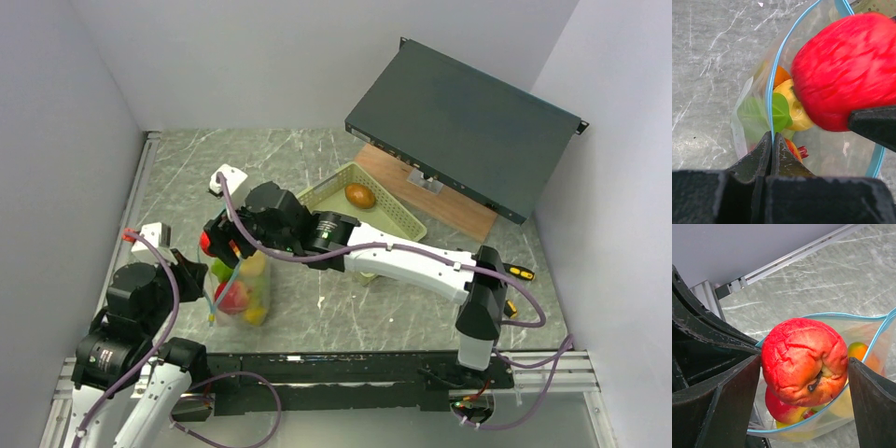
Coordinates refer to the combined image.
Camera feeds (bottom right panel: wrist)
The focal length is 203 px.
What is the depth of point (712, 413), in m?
0.08
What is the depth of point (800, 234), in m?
0.54
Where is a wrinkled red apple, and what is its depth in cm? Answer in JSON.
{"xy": [803, 361], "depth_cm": 13.3}
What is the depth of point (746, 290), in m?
0.51
